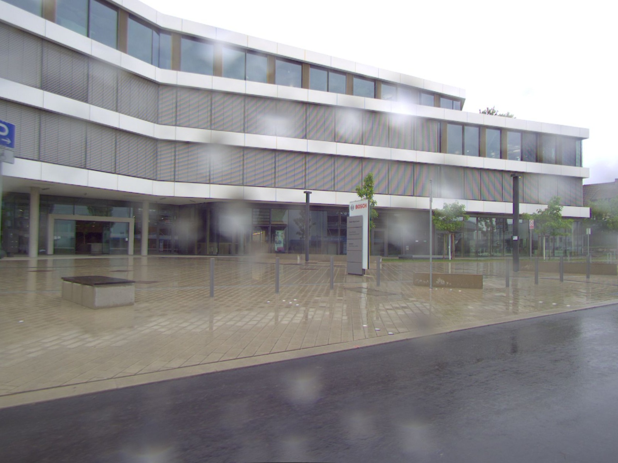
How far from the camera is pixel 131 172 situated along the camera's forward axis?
90.3 feet

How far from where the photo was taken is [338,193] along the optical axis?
3356 centimetres

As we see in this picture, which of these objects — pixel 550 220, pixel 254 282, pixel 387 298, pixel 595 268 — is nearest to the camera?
pixel 387 298

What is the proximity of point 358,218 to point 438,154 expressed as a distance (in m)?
25.0

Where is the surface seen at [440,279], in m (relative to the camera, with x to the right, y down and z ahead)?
(4.17, 1.48, 12.22)

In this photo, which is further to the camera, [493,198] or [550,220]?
[493,198]

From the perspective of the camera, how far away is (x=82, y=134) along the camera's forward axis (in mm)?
24711

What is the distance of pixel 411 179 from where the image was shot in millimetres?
36521

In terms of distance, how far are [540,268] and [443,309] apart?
1382cm

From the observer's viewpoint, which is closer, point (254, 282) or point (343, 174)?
point (254, 282)

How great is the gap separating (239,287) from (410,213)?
29699 millimetres

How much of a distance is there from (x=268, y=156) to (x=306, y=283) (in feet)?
71.7

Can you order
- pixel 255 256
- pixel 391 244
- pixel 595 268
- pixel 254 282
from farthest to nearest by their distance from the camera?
pixel 391 244
pixel 255 256
pixel 595 268
pixel 254 282

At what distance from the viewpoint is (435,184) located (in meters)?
37.4

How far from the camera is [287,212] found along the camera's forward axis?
77109mm

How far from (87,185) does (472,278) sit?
24.3 metres

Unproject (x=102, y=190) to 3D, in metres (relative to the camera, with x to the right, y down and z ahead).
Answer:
(-15.37, -2.91, 27.73)

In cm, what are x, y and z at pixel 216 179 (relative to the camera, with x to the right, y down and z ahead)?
(-747, -405, 3055)

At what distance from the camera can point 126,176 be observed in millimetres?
26682

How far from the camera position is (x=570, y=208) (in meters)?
42.6

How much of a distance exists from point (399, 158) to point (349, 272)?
2304 centimetres

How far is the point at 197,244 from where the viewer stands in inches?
1545

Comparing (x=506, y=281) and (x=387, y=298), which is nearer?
(x=387, y=298)
